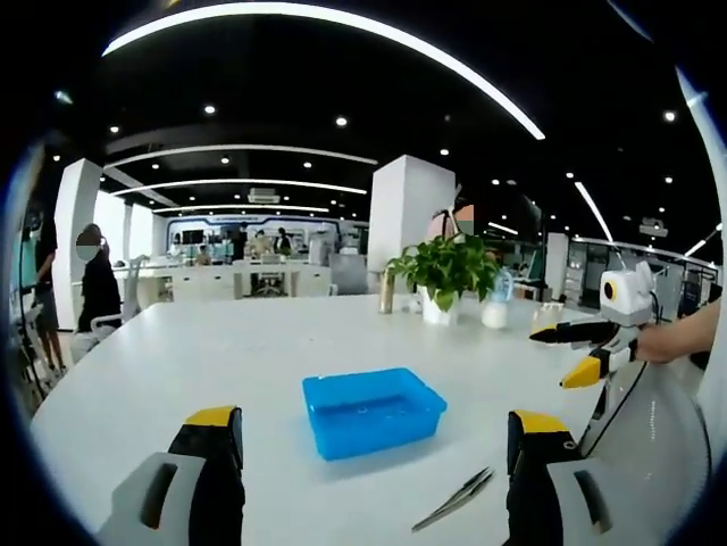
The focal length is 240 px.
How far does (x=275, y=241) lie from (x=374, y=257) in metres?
2.52

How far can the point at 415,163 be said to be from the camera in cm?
292.2

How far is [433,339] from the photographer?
0.68 metres

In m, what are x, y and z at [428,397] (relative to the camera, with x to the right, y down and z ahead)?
(0.073, 0.146, 0.319)

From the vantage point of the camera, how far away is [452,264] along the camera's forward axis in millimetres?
724

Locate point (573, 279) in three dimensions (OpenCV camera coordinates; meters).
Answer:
(5.079, -0.432, 4.720)

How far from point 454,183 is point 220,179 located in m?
4.42

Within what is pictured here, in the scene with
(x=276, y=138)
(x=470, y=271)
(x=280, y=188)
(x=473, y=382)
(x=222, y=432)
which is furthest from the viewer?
(x=280, y=188)

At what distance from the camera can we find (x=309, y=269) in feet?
9.10

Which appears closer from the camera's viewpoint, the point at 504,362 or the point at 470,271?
the point at 504,362

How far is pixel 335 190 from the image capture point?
4.86 metres

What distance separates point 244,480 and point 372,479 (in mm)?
142

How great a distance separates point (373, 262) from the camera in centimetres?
367.2

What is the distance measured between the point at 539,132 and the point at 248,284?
5.04 m

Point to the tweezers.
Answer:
(454, 499)

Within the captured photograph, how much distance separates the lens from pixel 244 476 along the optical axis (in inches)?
6.98

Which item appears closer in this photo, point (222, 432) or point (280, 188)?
point (222, 432)

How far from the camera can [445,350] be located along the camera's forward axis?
59.5 cm
